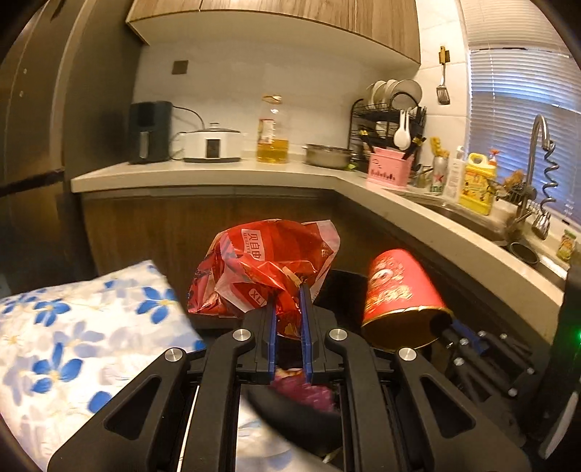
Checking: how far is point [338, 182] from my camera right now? ~0.717 meters.
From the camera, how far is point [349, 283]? ~0.326 meters.
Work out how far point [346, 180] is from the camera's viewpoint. ~0.677 meters.
